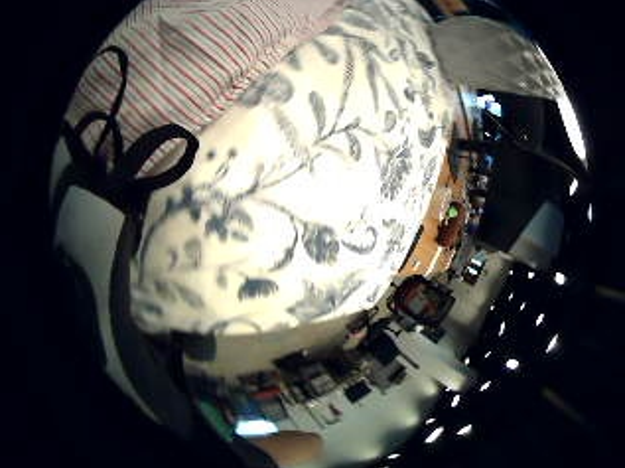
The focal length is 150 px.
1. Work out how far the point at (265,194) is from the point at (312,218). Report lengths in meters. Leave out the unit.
0.045
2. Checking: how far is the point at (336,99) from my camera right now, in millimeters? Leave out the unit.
91
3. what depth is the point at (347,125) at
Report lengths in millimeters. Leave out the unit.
106
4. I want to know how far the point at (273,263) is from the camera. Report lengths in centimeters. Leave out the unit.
12.9
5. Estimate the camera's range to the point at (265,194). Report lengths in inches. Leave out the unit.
4.0
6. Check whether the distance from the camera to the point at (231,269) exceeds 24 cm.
No.
